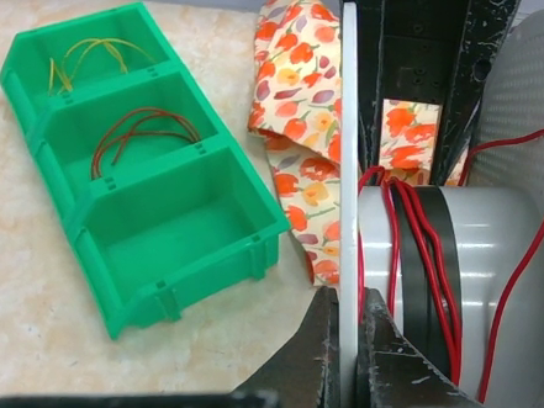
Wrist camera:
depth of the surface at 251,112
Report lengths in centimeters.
64 centimeters
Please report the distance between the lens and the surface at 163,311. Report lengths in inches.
19 inches
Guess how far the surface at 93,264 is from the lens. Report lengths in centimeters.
51 centimeters
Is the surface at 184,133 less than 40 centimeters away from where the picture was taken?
nope
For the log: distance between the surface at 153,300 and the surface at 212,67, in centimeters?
37 centimeters
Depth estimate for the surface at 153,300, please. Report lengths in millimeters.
466 millimeters
